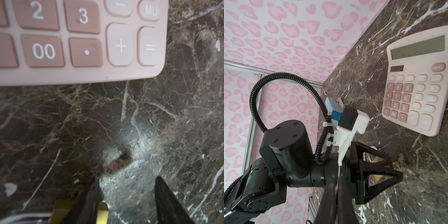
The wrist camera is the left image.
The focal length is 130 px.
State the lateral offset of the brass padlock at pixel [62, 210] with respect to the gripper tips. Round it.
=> 4 cm left
